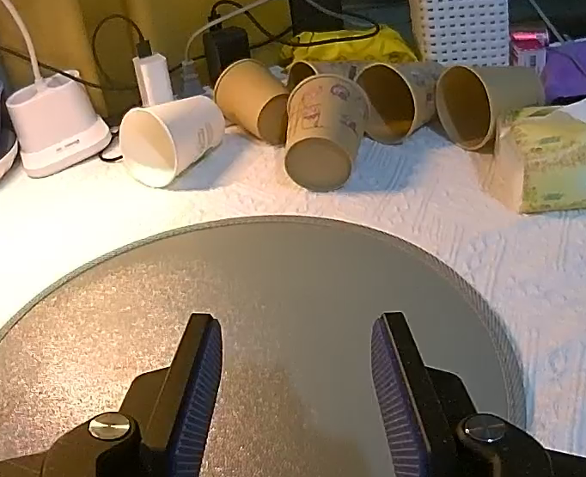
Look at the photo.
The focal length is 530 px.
how far away is pixel (506, 223) from the camera in this shot
(A) 1371 mm (B) 690 mm (C) 348 mm
(C)
which one is more distant the white cup at (170, 141) or pixel (534, 287)
(A) pixel (534, 287) (B) the white cup at (170, 141)
(B)
What is the distance between the camera and the round grey mat at (303, 280)?
(A) 696 mm (B) 1473 mm (C) 329 mm
(C)
